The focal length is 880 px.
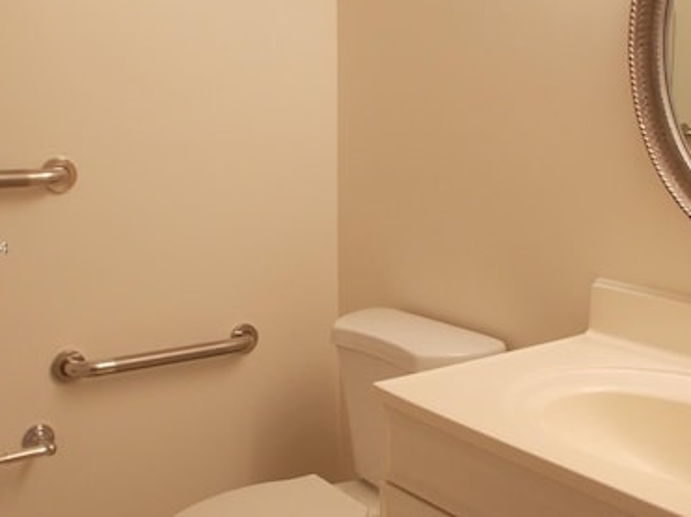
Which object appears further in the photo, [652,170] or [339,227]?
[339,227]

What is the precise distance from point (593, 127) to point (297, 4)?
868 millimetres

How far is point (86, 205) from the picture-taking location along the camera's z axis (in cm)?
190

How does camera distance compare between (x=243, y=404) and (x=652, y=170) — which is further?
(x=243, y=404)

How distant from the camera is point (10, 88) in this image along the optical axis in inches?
70.3

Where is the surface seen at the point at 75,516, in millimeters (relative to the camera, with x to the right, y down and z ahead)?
(-601, 575, 1993)

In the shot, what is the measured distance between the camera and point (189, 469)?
213cm

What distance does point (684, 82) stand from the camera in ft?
4.59

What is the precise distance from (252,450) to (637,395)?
116 centimetres

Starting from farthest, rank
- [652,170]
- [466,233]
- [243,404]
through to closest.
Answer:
1. [243,404]
2. [466,233]
3. [652,170]

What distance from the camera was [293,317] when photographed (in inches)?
87.8

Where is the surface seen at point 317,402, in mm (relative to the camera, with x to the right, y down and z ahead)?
(-72, 376, 2315)

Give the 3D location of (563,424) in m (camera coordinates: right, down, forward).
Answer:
(0.32, 0.24, 1.29)

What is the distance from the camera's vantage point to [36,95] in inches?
71.4

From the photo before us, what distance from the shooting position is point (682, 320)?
141 centimetres

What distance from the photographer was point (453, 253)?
1.88 m

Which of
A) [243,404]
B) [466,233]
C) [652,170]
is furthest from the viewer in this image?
[243,404]

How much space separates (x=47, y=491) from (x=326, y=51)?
1207mm

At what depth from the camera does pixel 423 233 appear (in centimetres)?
196

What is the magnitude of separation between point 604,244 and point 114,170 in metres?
1.04

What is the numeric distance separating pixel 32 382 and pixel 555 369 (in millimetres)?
1121

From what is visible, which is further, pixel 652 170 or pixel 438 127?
pixel 438 127

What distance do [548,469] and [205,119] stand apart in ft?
4.10
